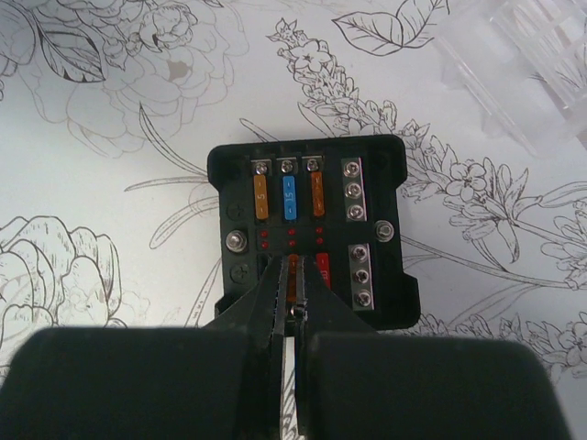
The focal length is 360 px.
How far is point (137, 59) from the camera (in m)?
0.198
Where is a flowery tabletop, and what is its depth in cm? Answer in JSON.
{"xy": [110, 183], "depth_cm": 19.2}
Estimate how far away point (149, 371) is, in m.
0.032
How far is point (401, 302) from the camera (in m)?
0.158
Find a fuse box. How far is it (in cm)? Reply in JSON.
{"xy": [312, 234], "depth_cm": 16.0}
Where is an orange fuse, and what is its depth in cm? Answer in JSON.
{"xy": [293, 273], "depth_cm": 12.0}
